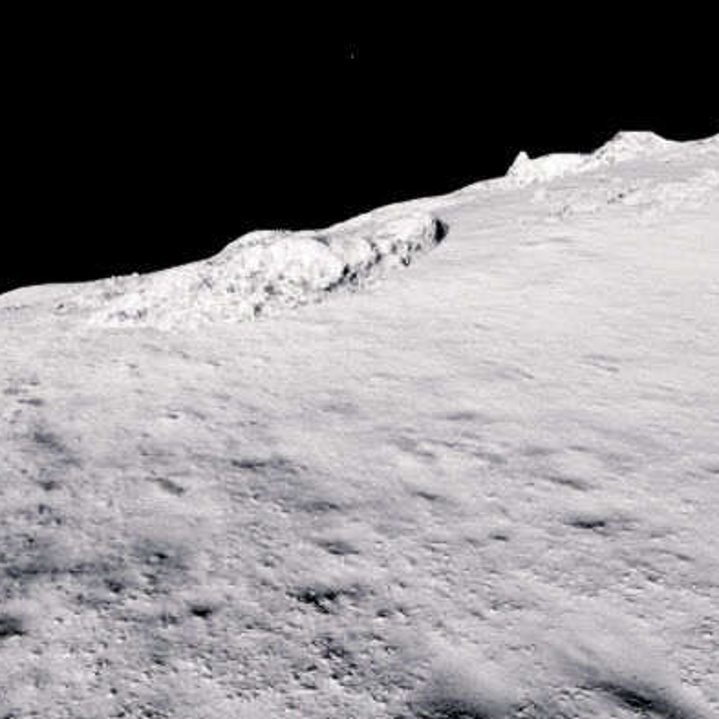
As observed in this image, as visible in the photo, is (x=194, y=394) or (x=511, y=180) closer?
(x=194, y=394)

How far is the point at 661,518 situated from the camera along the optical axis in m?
8.58

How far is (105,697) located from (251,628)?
5.25ft

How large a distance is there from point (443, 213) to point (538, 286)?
13.3m

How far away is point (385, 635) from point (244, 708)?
1707 millimetres

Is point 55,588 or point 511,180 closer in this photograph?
point 55,588

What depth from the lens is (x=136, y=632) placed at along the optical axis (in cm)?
658

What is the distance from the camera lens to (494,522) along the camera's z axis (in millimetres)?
8650

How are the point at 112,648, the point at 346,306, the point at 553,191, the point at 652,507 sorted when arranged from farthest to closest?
the point at 553,191 → the point at 346,306 → the point at 652,507 → the point at 112,648

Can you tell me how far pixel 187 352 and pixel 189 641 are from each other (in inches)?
539

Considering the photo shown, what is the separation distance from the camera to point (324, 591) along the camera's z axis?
23.7ft

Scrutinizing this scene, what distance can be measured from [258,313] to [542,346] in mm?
10508

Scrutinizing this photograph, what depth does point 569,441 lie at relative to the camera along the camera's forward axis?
10916 mm

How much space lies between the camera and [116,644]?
639cm

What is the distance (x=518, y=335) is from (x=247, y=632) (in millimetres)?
12114

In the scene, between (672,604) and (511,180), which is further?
(511,180)

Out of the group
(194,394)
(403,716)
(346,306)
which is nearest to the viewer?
(403,716)

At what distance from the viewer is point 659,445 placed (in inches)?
415

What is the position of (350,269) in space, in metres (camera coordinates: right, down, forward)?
(-0.37, -3.36, 22.01)

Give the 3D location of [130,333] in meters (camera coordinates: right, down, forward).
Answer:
(-8.86, -0.99, 22.40)

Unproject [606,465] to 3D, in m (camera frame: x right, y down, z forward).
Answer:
(4.17, 1.80, 10.02)

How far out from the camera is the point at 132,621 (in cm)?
676

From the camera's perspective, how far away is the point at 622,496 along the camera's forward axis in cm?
914
